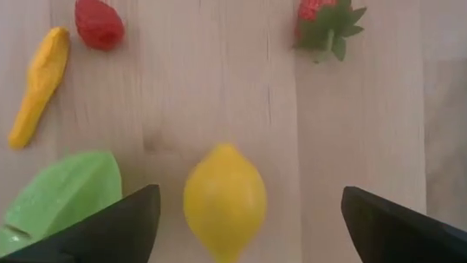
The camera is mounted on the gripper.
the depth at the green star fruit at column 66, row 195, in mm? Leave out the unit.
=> 123
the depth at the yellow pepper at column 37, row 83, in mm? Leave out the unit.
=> 142
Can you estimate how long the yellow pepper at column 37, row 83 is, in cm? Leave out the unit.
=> 6.9
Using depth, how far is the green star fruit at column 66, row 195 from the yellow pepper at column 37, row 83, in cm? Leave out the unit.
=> 6.3
